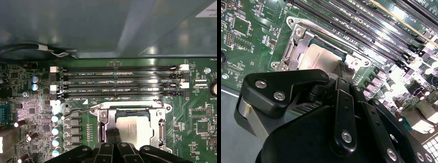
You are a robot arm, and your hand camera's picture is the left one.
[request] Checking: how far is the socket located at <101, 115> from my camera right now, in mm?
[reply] It's roughly 162 millimeters from the lens.
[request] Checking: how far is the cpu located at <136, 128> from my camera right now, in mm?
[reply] It's roughly 160 millimeters from the lens.
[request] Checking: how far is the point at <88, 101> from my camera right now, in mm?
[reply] It's roughly 166 millimeters from the lens.
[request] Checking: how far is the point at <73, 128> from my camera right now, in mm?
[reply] It's roughly 159 millimeters from the lens.
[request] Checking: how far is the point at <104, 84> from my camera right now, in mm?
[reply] It's roughly 166 millimeters from the lens.
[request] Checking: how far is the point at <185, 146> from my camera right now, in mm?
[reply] It's roughly 170 millimeters from the lens.
